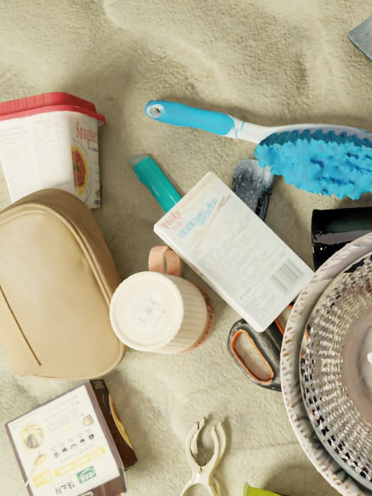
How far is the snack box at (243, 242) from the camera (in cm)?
65.9
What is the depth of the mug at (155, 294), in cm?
66.4
